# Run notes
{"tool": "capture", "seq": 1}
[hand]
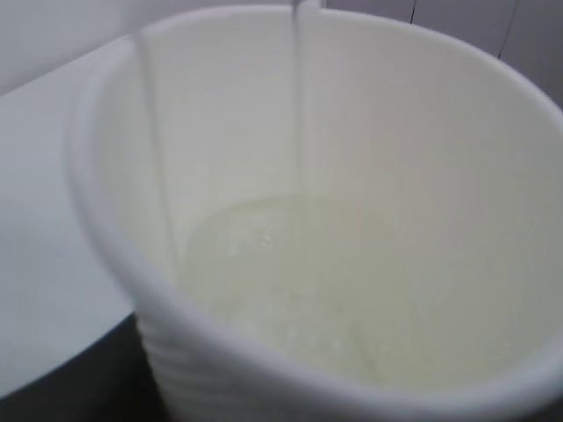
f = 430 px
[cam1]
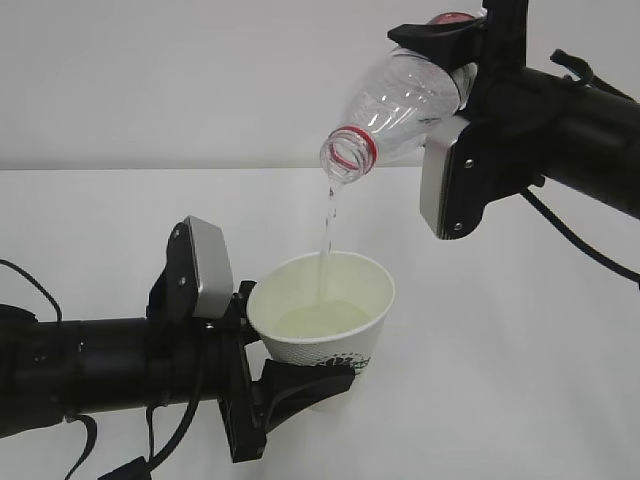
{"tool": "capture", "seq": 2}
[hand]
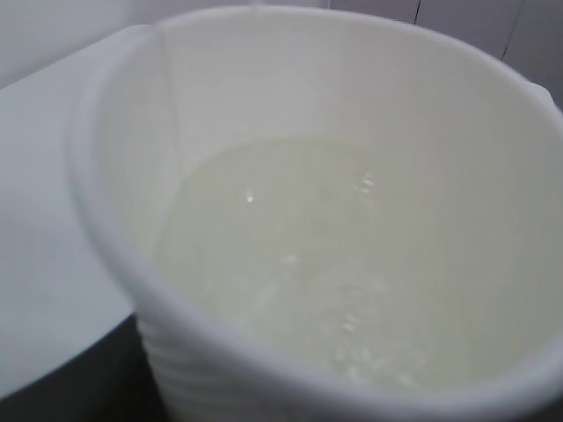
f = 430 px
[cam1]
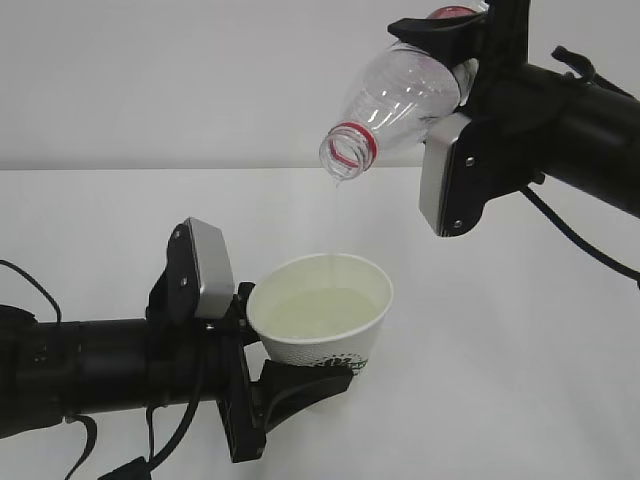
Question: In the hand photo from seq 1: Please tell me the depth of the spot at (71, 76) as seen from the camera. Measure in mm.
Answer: roughly 523 millimeters

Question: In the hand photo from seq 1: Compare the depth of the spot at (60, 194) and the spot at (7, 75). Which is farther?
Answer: the spot at (7, 75)

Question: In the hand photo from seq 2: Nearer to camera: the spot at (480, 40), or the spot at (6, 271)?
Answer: the spot at (6, 271)

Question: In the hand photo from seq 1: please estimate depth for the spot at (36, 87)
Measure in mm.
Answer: roughly 489 millimeters

